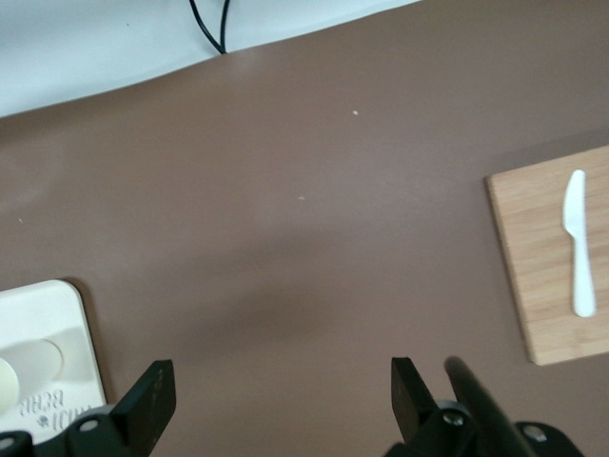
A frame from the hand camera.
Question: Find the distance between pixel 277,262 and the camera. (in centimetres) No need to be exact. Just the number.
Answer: 47

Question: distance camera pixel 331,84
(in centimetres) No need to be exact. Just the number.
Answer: 46

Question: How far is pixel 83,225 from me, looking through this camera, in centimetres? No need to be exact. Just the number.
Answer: 49

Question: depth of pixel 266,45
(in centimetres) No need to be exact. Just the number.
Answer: 47

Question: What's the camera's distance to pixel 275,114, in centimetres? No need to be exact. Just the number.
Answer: 47

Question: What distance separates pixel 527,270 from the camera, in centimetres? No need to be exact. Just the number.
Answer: 44

